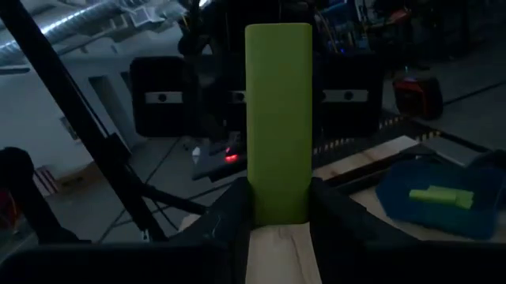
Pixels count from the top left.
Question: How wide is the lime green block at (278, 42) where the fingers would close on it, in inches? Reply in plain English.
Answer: In reality, the lime green block at (278, 42) is 0.9 in wide.

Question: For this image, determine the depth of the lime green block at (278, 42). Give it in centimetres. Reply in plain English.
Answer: Looking through the camera, the lime green block at (278, 42) is about 9.1 cm away.

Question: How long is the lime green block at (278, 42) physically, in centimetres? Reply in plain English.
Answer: The length of the lime green block at (278, 42) is about 7.3 cm.

